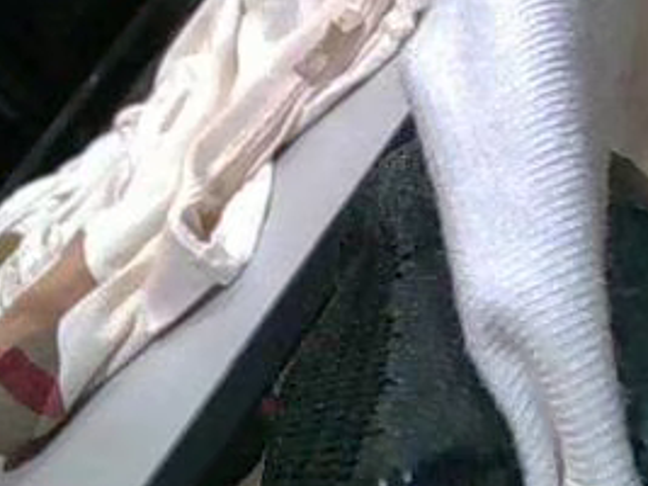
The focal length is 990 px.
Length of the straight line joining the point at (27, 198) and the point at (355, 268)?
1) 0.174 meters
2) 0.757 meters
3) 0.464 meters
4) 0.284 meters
2) 0.757 meters
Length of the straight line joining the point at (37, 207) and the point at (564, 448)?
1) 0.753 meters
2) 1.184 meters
1) 0.753 meters
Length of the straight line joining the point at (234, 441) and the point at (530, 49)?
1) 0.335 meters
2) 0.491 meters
1) 0.335 meters
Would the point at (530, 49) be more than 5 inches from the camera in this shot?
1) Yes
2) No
2) No
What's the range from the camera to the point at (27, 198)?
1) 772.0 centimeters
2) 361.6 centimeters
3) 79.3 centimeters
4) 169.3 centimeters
3) 79.3 centimeters
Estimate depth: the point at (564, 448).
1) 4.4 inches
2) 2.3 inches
2) 2.3 inches
